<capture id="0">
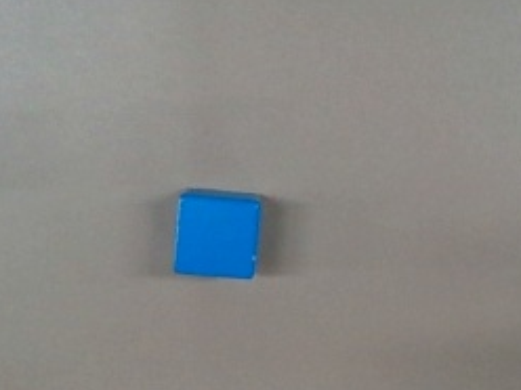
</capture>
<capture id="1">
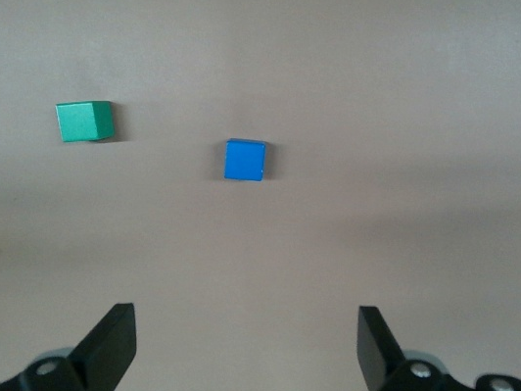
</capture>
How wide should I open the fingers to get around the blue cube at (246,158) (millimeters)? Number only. 54
